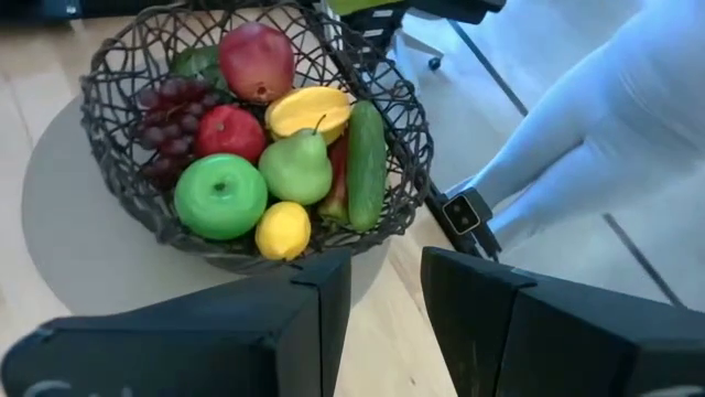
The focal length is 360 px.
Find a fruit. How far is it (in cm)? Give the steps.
Pixel: (221, 188)
Opposite edges: (189, 228), (252, 165)
Span in the image = sqrt((252 - 189)**2 + (228 - 165)**2) = 89 px
Actual span ~ 7.5 cm
Depth = focal length * actual span / span in the image = 360 * 7.5 / 89 = 30.3 cm
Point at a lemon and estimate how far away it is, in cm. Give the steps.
Pixel: (282, 235)
Opposite edges: (283, 202), (283, 258)
Span in the image = 258 - 202 = 56 px
Actual span ~ 5.4 cm
Depth = focal length * actual span / span in the image = 360 * 5.4 / 56 = 34.7 cm
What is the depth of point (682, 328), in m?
0.045
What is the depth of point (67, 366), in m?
0.038
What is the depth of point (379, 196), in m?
0.372
